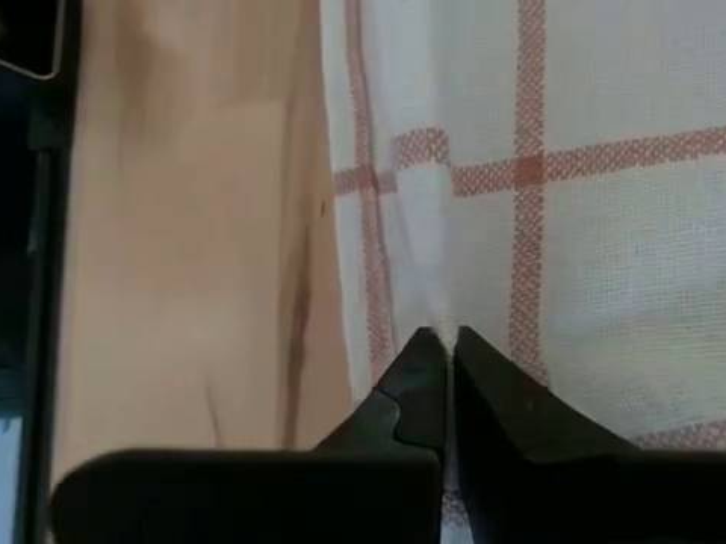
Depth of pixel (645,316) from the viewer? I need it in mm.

Around 106mm.

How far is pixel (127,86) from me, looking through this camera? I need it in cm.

Roughly 18.3cm from the viewpoint.

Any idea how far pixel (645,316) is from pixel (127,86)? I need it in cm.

It's about 18.3cm.

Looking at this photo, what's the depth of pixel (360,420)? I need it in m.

Estimated at 0.065m.

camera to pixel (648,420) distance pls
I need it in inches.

I'd estimate 4.1in.

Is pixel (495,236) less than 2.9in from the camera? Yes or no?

no

